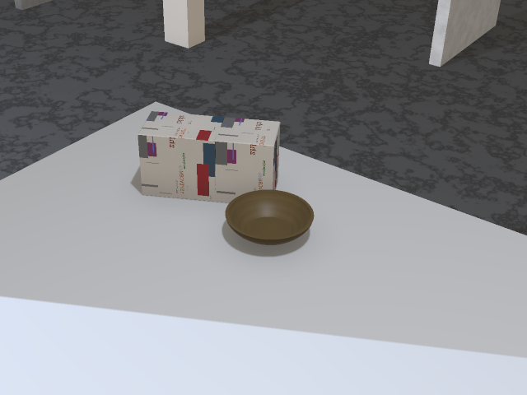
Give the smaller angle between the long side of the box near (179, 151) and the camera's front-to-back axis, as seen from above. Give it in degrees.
roughly 83 deg
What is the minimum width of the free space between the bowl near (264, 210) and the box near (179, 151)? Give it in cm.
roughly 0.4 centimeters
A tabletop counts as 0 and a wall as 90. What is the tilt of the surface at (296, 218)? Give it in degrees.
roughly 39 deg
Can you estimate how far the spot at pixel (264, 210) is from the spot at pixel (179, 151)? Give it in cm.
roughly 10.6 centimeters
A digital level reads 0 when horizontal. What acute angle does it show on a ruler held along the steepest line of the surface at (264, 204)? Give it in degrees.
roughly 43 deg
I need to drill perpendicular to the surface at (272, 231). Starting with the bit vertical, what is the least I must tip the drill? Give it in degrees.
roughly 0 deg
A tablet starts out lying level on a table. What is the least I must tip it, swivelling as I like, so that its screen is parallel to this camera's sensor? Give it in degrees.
roughly 57 deg
